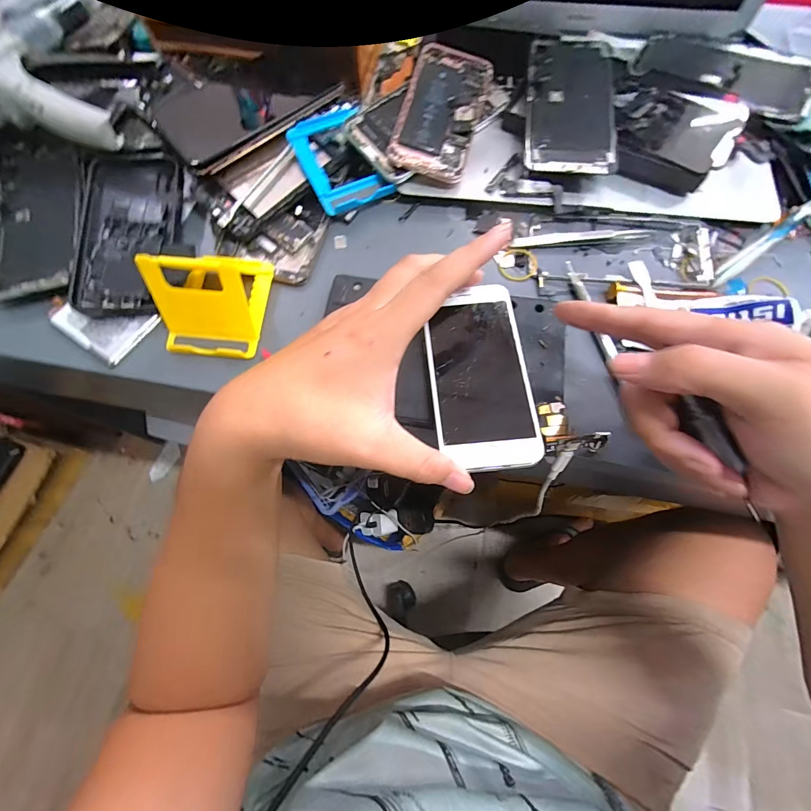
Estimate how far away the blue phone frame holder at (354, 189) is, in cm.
32.1
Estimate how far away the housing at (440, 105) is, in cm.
32.4
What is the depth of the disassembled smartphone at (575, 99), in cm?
32.1
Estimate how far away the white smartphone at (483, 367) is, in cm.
25.0
